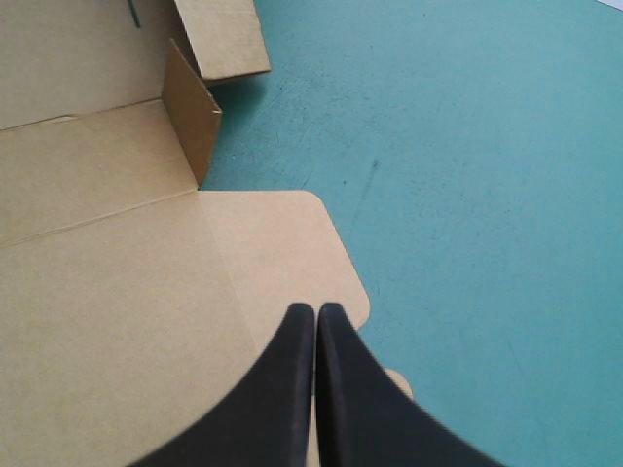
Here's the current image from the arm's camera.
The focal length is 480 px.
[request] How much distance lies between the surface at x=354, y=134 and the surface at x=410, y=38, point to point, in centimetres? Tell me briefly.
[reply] Straight line: 15.0 cm.
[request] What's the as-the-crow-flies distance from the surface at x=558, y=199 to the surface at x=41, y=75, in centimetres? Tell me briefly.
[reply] Approximately 48.8 cm.
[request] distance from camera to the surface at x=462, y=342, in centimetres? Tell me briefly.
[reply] Maybe 38.9 cm.
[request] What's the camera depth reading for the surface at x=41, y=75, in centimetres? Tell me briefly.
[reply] 42.4 cm, roughly.
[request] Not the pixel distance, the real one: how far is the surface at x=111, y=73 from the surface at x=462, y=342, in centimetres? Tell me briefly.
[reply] ~38.4 cm
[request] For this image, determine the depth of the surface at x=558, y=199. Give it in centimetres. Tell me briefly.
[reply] Somewhere near 46.9 cm.
